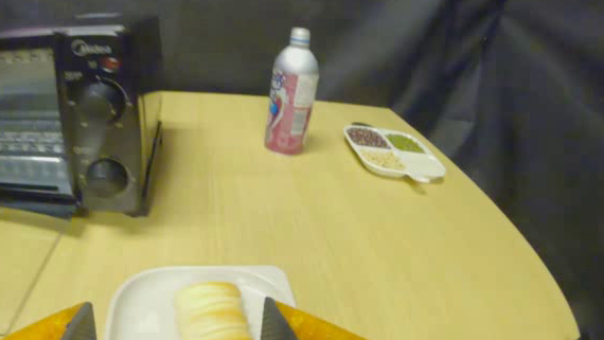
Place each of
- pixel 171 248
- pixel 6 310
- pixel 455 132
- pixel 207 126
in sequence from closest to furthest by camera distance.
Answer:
pixel 6 310 < pixel 171 248 < pixel 207 126 < pixel 455 132

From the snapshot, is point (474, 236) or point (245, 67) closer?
point (474, 236)

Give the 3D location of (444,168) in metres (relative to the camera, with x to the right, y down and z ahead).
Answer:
(0.232, -0.003, 0.523)

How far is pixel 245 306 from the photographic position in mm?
242

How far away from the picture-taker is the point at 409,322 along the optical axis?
262 millimetres

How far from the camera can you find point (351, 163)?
511 mm

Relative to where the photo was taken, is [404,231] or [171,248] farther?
[404,231]

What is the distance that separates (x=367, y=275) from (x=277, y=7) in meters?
0.588

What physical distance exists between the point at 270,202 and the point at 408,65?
1.907ft

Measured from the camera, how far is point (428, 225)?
0.401 metres

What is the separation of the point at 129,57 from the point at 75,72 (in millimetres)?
44

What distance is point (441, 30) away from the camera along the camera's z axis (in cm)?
73.2

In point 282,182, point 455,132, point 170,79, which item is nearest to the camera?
point 282,182

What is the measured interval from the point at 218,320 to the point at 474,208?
405 mm

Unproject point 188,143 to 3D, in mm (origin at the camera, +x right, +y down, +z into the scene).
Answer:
(-162, -45, 478)

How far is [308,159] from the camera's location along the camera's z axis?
49.7cm

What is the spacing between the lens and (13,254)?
218 mm

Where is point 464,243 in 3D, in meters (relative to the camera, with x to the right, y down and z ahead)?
(0.206, 0.095, 0.382)

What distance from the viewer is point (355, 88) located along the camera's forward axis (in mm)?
775

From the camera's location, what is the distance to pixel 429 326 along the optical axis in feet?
0.855

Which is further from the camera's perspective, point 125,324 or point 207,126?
point 207,126

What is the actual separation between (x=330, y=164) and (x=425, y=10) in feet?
1.727

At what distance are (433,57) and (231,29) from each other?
1.592 feet
